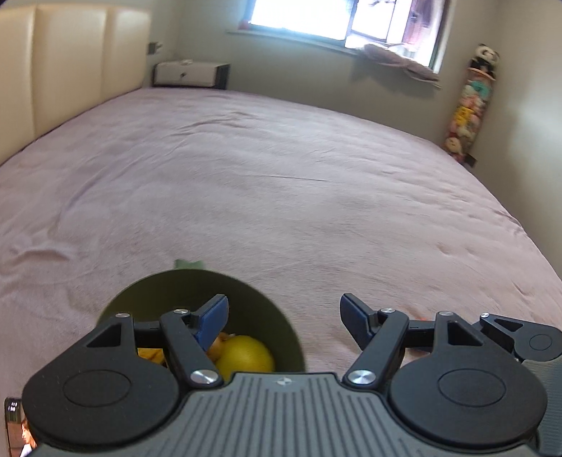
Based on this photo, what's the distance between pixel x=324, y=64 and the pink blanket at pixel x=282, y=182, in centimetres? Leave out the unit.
179.7
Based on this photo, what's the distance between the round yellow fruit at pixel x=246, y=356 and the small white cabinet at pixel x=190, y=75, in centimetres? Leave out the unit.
189.8
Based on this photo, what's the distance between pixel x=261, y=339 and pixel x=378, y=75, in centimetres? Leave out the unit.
231.6
